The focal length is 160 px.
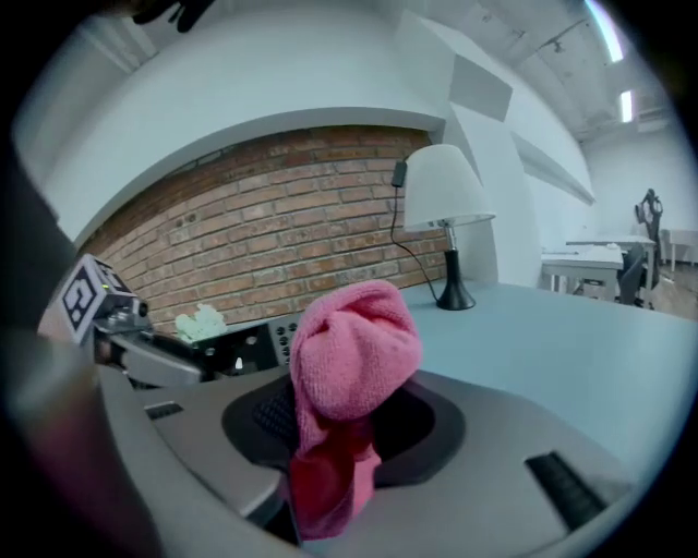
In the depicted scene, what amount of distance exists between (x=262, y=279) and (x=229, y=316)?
0.20 metres

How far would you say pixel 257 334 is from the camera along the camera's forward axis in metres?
0.15

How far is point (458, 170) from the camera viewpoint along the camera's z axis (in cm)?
25.2

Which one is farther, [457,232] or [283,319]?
[457,232]

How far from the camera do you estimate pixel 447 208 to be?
261 mm

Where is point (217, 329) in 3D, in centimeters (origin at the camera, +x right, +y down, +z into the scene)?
(-39.1, 16.0, 40.1)

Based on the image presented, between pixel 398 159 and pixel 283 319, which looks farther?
pixel 398 159

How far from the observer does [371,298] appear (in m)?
0.09

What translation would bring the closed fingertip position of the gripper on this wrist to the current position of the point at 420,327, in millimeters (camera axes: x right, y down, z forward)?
(147, 47, 192)

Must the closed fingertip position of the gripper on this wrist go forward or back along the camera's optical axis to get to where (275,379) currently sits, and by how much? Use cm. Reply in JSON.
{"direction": "back", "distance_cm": 4.1}

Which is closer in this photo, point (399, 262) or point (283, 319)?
point (283, 319)

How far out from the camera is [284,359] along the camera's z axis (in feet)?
0.49

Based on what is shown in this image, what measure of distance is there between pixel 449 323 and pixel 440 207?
22.1cm

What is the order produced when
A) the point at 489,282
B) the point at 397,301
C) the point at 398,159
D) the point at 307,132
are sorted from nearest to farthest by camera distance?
the point at 397,301, the point at 489,282, the point at 307,132, the point at 398,159

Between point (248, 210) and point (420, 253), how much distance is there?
664 millimetres

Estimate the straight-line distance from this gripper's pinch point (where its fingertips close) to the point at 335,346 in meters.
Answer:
0.05

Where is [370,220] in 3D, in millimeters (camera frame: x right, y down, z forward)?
(79, -203, 578)

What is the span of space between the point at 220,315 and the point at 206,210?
39.3 cm

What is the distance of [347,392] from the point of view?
62 mm

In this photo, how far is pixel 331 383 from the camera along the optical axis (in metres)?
0.06

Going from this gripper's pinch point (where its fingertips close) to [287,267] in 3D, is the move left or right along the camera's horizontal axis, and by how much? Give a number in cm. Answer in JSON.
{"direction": "left", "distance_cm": 20.4}

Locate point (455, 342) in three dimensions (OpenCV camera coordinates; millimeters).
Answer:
(167, 104, 220)

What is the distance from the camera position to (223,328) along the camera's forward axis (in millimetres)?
431

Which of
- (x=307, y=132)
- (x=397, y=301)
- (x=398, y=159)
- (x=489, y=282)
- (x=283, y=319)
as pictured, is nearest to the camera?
(x=397, y=301)

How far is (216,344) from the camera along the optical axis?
13.4cm

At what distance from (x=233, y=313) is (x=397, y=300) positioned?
0.64 m

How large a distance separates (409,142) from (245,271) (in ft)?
2.78
